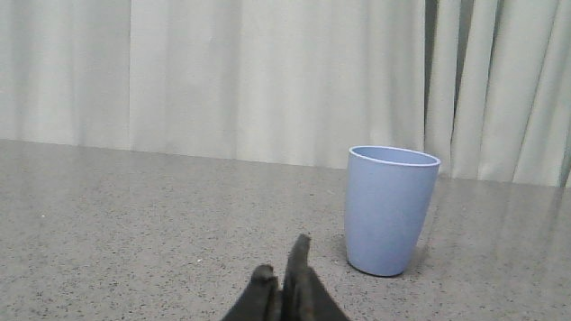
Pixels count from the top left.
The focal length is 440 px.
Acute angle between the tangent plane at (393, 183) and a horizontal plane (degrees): 84
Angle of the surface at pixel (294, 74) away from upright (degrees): 3
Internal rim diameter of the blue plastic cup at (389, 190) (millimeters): 75
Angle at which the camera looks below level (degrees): 12
